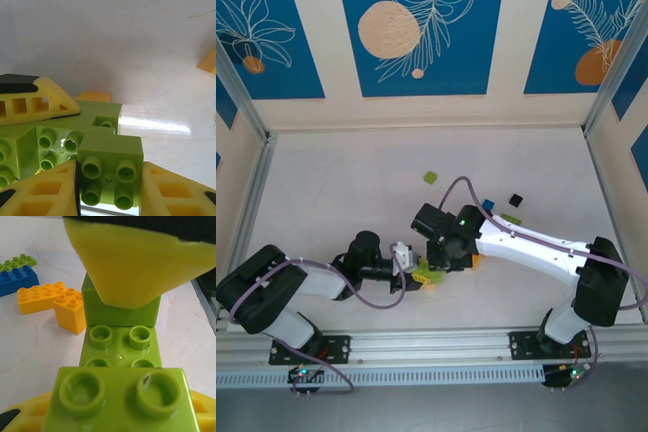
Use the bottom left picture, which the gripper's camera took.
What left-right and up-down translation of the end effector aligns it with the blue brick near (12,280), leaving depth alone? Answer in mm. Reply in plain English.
To aim the arm at the blue brick near (12,280), jog it 156 mm to the left and 18 mm up.
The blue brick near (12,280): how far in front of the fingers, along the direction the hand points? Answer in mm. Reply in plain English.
Along where the gripper points, the separation between its tips and the blue brick near (12,280) is 189 mm.
